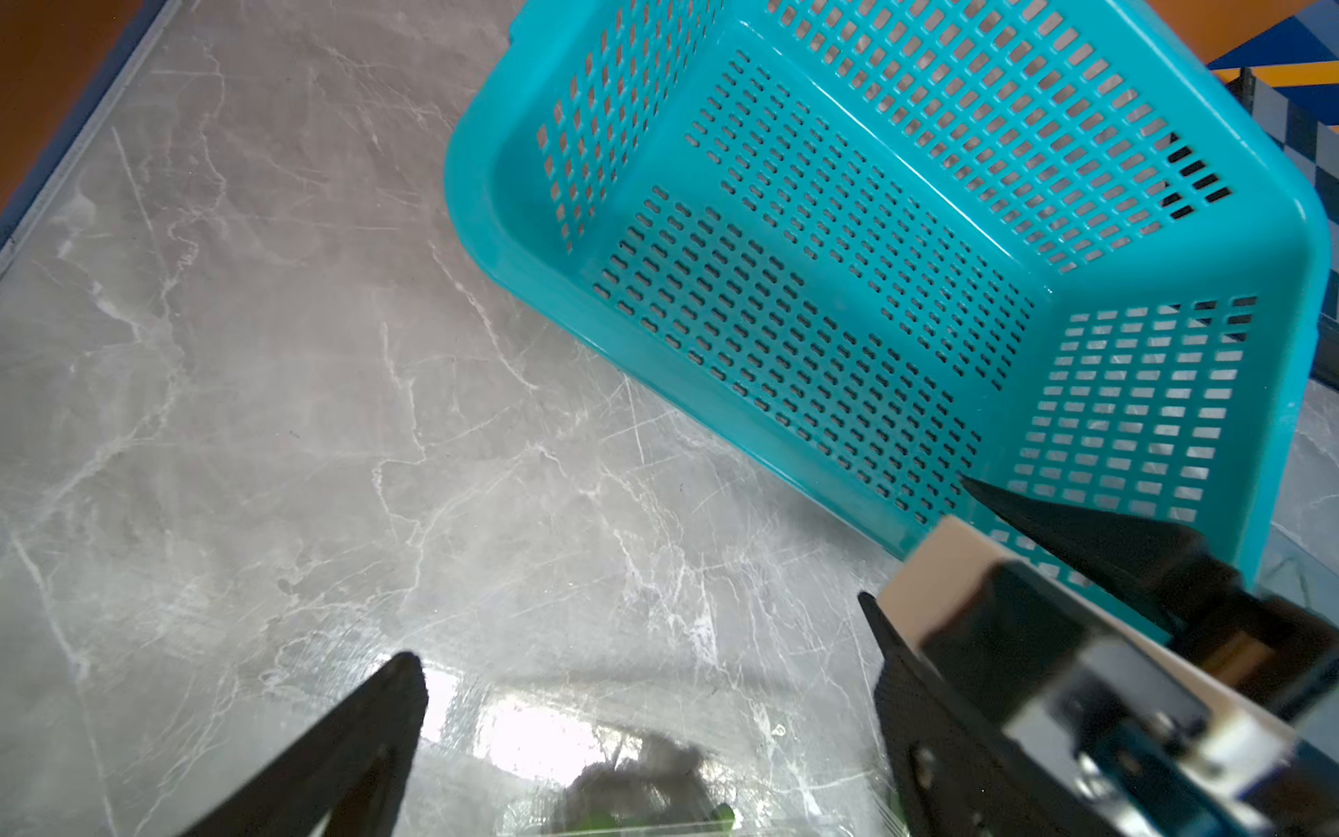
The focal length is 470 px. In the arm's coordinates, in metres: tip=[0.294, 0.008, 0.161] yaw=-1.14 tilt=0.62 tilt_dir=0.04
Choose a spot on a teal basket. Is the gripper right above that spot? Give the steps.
Teal basket: at (936, 236)
Where the gripper would land: (580, 550)
Gap right in the picture: about 0.227 m
Gap up in the picture: about 0.177 m
Picture right, in the arm's axes = (cos(yaw), sin(yaw)) = (cos(-1.14), sin(-1.14)) = (0.418, -0.909)
Picture up, in the arm's axes = (-sin(yaw), cos(yaw)) = (0.909, 0.418)
Move = gap right * picture right + gap up * picture up = 0.227 * (0.418, -0.909) + 0.177 * (0.909, 0.418) = (0.256, -0.132) m
Goal = tip + move = (0.294, 0.008) + (0.256, -0.132) = (0.550, -0.124) m
Length of the move = sqrt(0.256^2 + (-0.132)^2) = 0.288 m
Lined up (within 0.02 m)? 0.288 >= 0.02, so no
